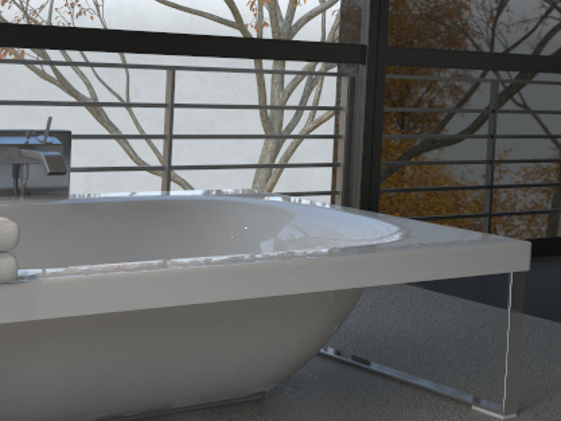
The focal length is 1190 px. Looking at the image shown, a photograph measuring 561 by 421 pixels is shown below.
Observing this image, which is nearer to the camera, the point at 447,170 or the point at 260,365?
the point at 260,365

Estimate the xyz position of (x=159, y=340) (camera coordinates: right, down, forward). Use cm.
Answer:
(-30, 32, 300)

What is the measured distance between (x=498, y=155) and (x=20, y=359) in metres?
2.79

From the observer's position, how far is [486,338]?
4508 mm

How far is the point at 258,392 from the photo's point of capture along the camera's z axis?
346cm

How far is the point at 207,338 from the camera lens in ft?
10.2

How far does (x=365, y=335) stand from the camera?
443cm

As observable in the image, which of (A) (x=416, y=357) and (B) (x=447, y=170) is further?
(B) (x=447, y=170)

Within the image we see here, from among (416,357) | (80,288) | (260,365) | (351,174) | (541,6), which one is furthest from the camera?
(351,174)

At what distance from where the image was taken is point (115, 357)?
116 inches

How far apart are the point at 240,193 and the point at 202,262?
1.52 metres

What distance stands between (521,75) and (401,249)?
2000 mm

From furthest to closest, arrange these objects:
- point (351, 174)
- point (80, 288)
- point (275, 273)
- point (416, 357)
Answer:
1. point (351, 174)
2. point (416, 357)
3. point (275, 273)
4. point (80, 288)

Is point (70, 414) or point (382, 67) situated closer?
point (70, 414)

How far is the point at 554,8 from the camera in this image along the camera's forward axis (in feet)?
15.7

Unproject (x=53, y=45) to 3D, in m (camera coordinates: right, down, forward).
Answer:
(-0.88, -0.64, 4.53)

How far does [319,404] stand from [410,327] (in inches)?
46.0

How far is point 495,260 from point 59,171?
4.45ft

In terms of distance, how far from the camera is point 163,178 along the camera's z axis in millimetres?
8293

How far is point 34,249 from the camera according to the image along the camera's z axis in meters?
3.69

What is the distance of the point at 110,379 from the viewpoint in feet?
9.80

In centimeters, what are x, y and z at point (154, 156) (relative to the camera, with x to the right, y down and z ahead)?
(-70, -30, 655)

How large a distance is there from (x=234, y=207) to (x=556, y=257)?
58.0 inches
